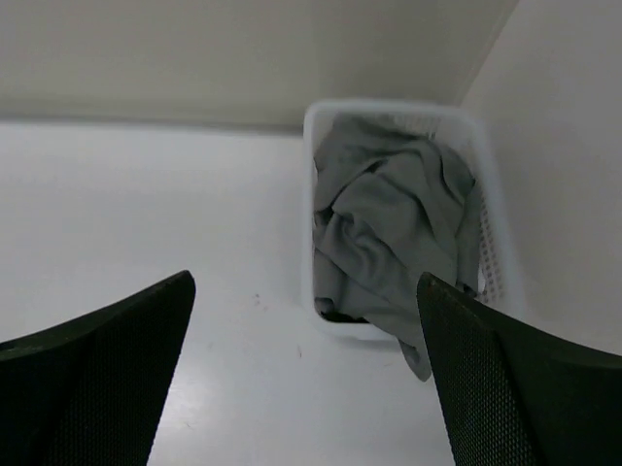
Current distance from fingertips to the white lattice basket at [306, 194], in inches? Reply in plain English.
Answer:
The distance from the fingertips to the white lattice basket at [306, 194] is 13.9 inches.
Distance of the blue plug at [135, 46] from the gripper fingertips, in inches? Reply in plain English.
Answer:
There isn't a blue plug in this view.
